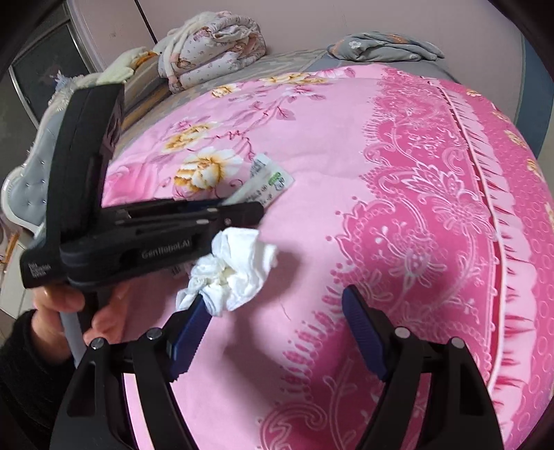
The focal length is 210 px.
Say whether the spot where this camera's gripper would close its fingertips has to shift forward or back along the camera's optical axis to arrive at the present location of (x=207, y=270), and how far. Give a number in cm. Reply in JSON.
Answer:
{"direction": "back", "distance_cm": 2.1}

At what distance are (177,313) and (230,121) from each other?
32.1 cm

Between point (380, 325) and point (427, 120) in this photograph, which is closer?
point (380, 325)

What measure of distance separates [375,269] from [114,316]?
0.18 meters

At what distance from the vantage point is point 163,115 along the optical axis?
788 mm

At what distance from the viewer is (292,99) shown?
0.30 m

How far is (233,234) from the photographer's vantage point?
0.350 feet

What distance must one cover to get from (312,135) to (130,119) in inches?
55.60

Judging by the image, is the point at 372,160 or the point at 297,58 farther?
the point at 297,58

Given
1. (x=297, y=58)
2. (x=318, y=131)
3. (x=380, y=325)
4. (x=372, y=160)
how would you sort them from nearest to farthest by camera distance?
(x=380, y=325), (x=372, y=160), (x=318, y=131), (x=297, y=58)

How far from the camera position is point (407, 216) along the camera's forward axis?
0.13 m

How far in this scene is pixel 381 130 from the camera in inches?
7.87

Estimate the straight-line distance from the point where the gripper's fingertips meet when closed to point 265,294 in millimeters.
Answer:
10

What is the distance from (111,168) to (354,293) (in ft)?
1.90

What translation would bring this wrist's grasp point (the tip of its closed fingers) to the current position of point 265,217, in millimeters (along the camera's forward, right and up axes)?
(40, -11, 51)

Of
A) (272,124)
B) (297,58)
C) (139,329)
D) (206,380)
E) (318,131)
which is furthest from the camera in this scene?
(297,58)

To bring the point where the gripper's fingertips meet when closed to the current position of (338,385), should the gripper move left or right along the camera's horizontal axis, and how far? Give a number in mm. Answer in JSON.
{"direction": "right", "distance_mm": 32}

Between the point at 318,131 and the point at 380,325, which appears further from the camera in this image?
the point at 318,131

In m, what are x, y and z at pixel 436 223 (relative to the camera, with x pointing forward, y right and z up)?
(0.123, 0.115, 0.009)

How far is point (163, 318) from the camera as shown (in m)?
0.14

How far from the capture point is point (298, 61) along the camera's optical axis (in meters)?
0.75

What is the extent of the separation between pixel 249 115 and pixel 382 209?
267 millimetres

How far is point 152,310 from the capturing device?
0.15 metres

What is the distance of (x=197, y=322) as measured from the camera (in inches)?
3.46

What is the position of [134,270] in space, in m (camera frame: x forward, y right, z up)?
(0.083, -0.067, -0.016)

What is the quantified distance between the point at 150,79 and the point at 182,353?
1.61 meters

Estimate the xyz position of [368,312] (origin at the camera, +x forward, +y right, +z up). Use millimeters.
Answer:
(86, 41, -34)
